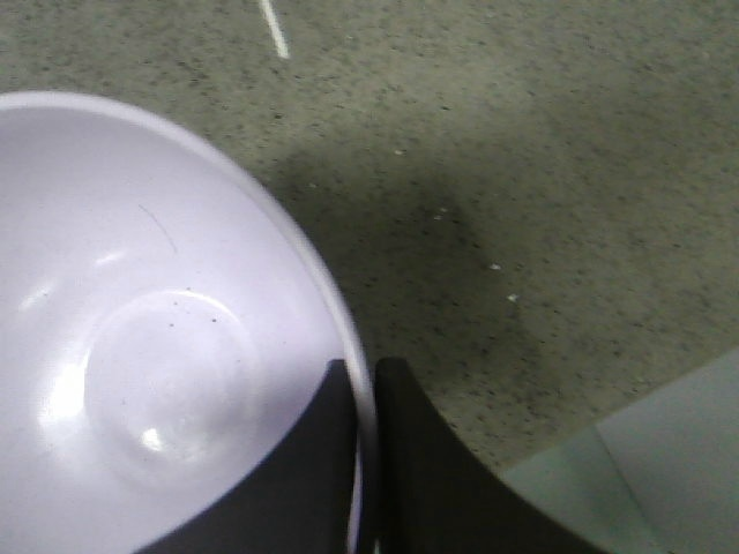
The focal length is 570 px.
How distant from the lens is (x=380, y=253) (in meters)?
0.289

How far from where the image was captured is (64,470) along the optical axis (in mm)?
159

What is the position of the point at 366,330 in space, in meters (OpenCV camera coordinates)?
(-0.001, 0.035, 0.279)

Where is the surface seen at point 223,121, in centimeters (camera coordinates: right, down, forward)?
(-7.7, -7.3, 30.5)

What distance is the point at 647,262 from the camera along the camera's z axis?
0.288 meters

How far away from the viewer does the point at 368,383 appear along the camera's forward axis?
0.104 metres

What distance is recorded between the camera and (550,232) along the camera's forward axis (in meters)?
0.292

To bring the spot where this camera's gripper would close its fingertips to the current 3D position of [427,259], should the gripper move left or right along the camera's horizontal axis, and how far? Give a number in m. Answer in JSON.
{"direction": "right", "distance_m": 0.030}

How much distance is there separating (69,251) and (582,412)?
0.227 meters

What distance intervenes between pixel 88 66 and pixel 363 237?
0.176m

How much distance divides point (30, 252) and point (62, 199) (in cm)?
1.9

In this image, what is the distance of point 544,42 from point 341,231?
0.156 m

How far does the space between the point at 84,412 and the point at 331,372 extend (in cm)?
9.6

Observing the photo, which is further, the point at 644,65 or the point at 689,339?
the point at 644,65

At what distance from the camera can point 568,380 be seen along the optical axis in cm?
27.4

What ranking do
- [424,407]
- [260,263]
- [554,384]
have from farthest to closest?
[554,384] > [260,263] > [424,407]

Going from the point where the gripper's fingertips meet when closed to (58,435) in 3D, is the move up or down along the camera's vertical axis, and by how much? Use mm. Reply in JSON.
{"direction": "down", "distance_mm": 19}

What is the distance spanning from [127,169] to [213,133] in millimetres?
168

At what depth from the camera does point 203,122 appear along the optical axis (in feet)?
0.998

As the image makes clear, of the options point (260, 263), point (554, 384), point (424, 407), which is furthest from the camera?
point (554, 384)

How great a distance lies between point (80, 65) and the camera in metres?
0.311

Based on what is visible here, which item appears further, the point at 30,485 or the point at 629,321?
the point at 629,321

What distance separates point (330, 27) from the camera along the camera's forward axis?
319mm

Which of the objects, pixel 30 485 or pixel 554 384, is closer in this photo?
pixel 30 485

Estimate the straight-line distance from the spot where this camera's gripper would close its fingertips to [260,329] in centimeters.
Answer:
4.8

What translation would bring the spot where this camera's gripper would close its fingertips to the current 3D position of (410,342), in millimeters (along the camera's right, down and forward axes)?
(20, 10, 158)

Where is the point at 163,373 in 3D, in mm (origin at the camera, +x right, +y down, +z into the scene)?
(-58, 32, 162)
